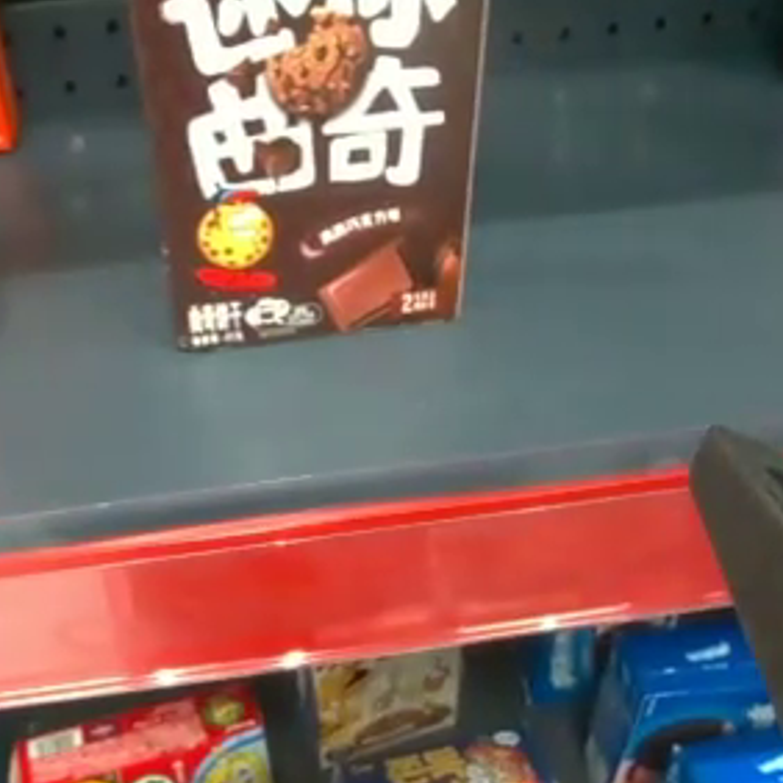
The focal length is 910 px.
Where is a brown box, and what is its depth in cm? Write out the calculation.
Position in the image: (306, 98)
Endpoints: (159, 170), (470, 170)
Span in pixels = 470 - 159 = 311 px
Actual span ≈ 8.6 cm
Distance = focal length × actual span / span in pixels = 910 × 8.6 / 311 = 25.2 cm
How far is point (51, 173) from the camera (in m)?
0.395
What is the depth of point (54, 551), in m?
0.234
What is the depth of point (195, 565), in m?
0.236
